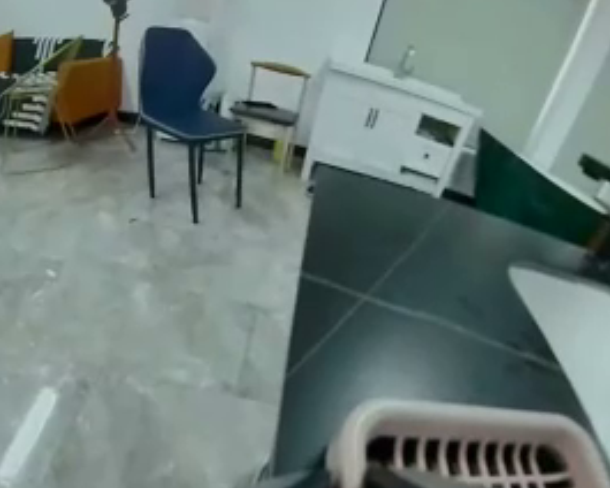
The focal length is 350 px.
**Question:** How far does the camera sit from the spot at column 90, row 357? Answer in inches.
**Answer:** The spot at column 90, row 357 sits about 36.8 in away.

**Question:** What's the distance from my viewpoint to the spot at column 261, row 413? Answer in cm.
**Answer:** It's roughly 89.7 cm from the lens.

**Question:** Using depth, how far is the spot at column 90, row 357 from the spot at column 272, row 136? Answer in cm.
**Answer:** It's about 211.2 cm.

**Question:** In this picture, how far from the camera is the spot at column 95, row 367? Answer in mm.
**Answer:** Roughly 912 mm.

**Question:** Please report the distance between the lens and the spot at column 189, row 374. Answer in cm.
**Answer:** The camera is 96.3 cm from the spot at column 189, row 374.

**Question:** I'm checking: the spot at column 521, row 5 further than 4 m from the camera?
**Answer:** No

